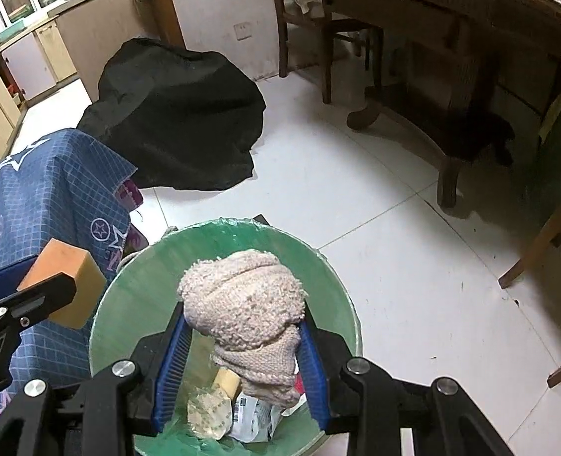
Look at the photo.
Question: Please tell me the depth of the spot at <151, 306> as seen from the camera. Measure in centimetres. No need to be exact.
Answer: 30 cm

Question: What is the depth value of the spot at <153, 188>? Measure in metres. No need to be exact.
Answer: 1.08 m

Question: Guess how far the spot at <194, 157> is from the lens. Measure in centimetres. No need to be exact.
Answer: 105 cm

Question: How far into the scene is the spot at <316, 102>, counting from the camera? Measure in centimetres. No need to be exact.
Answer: 138 cm

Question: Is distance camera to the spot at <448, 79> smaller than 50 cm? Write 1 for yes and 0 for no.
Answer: 0

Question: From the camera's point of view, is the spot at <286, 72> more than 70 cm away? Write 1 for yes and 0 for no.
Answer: 1

